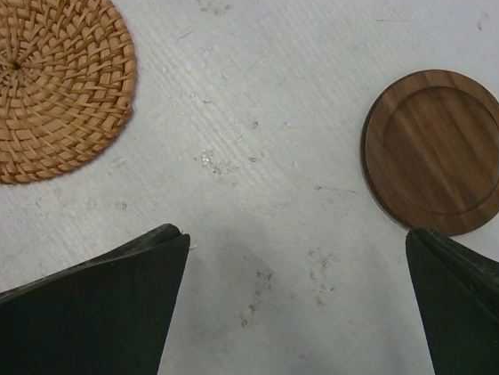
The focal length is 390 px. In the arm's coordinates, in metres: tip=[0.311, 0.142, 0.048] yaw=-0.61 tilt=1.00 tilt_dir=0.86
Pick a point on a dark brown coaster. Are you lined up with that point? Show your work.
Dark brown coaster: pixel (439, 141)
Going straight down, the gripper lands at: (281, 235)
Error right in the picture ≈ 0.084 m
Error up in the picture ≈ 0.051 m
Picture right, in the arm's axes = (cos(yaw), sin(yaw)) = (cos(-0.61), sin(-0.61)) = (0.820, -0.573)
Picture up, in the arm's axes = (-sin(yaw), cos(yaw)) = (0.573, 0.820)
Move = error right × picture right + error up × picture up = 0.084 × (0.820, -0.573) + 0.051 × (0.573, 0.820) = (0.098, -0.006) m
Target = tip + move = (0.311, 0.142) + (0.098, -0.006) = (0.409, 0.136) m
Distance to move = √(0.098² + (-0.006)²) = 0.098 m
Lined up (within 0.02 m)? 0.098 ≥ 0.02, so no
